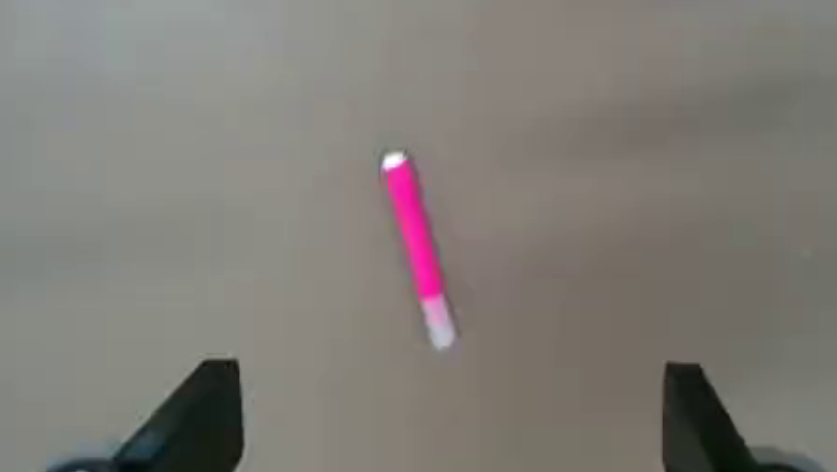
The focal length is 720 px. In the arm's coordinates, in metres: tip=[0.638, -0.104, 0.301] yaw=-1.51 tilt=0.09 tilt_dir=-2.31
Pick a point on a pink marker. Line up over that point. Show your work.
Pink marker: at (399, 171)
Where the gripper would land: (460, 130)
Offset right in the picture ≈ -0.039 m
Offset up in the picture ≈ -0.024 m
Picture right, in the arm's axes = (cos(yaw), sin(yaw)) = (cos(-1.51), sin(-1.51)) = (0.061, -0.998)
Picture up, in the arm's axes = (-sin(yaw), cos(yaw)) = (0.998, 0.061)
Move = offset right × picture right + offset up × picture up = -0.039 × (0.061, -0.998) + (-0.024) × (0.998, 0.061) = (-0.026, 0.037) m
New position = tip + move = (0.638, -0.104) + (-0.026, 0.037) = (0.612, -0.067) m
Length of the move = √((-0.026)² + 0.037²) = 0.045 m
Lined up to begin with (within 0.02 m)? 0.045 ≥ 0.02, so no
